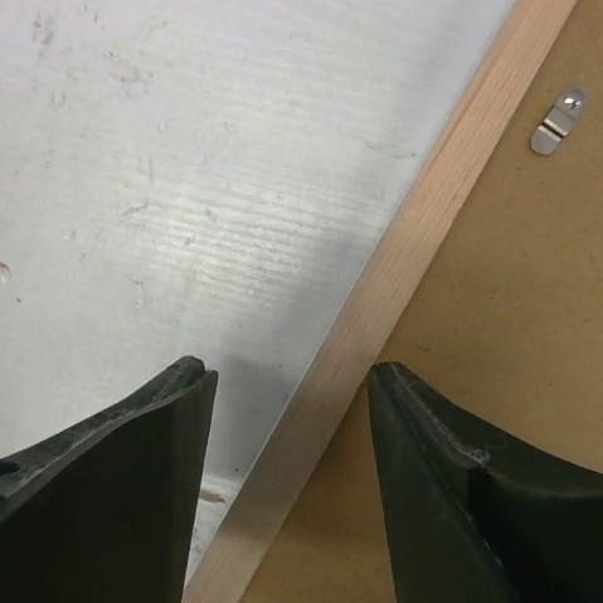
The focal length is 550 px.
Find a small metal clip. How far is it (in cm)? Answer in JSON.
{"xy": [559, 121], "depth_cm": 15.7}
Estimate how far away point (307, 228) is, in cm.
16.8
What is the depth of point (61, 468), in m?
0.071
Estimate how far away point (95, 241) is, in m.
0.172
